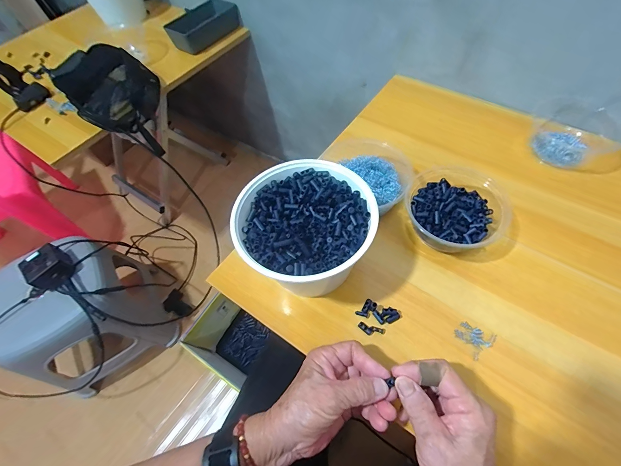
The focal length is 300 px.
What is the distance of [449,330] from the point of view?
371mm

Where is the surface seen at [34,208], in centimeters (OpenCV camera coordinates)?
(-79.5, -7.0, 89.2)

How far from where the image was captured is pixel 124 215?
1241 millimetres

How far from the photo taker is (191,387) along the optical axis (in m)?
0.839

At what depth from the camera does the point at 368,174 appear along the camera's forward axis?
485mm

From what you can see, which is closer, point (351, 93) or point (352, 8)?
point (352, 8)

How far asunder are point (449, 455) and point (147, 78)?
864 millimetres

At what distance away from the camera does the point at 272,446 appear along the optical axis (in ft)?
0.903

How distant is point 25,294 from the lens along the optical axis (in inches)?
26.61

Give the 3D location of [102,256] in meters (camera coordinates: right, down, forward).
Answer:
(-0.534, 0.062, 0.790)

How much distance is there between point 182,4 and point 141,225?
0.814 m

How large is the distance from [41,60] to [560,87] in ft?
4.002

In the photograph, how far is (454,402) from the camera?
25.7cm

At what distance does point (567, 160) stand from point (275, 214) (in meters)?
0.501

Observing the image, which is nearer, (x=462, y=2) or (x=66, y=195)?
(x=462, y=2)

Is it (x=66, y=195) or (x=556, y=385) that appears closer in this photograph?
(x=556, y=385)

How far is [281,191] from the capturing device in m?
0.387

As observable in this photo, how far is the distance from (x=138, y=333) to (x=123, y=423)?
0.266m

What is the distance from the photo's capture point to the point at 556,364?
0.338m

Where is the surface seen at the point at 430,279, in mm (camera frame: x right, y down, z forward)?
(165, 64, 403)

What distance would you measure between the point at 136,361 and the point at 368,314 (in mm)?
805

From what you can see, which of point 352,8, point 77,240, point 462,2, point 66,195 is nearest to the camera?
point 462,2

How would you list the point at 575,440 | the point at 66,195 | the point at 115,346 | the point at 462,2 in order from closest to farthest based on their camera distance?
1. the point at 575,440
2. the point at 462,2
3. the point at 115,346
4. the point at 66,195
